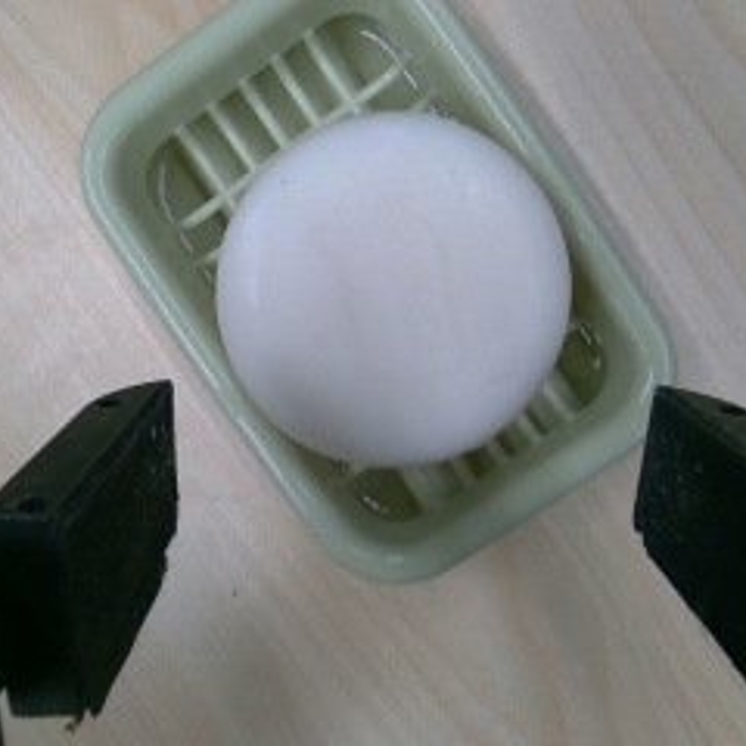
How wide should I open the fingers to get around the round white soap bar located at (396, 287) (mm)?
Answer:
I'd put it at 64mm.
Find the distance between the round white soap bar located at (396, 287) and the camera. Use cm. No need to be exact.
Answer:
Close to 12cm.
